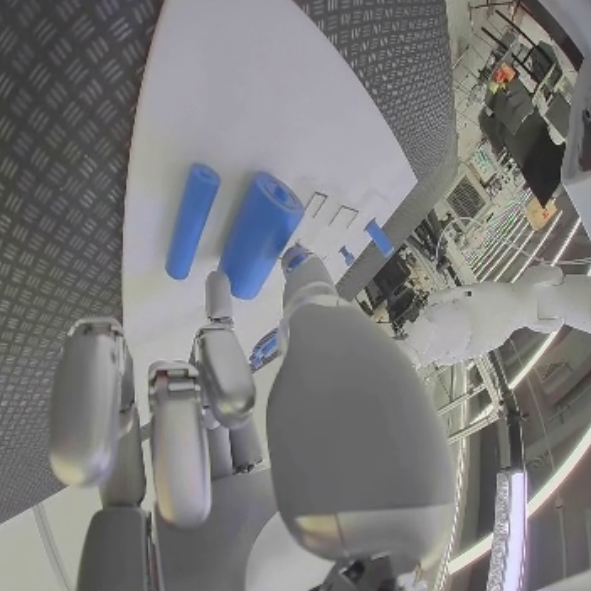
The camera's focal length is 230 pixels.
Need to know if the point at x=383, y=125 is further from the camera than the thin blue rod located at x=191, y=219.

Yep

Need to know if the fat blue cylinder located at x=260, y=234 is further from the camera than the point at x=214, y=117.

Yep

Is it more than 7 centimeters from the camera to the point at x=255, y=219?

Yep

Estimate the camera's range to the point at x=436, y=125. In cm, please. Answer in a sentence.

The distance between the lens and the point at x=436, y=125 is 25.1 centimeters.

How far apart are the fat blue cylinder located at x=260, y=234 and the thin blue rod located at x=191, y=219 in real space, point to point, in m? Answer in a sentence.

The segment joining the fat blue cylinder located at x=260, y=234 and the thin blue rod located at x=191, y=219 has a length of 0.039 meters.

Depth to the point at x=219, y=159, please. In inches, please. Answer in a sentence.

The z-distance from the camera to the point at x=219, y=159 is 4.0 inches.

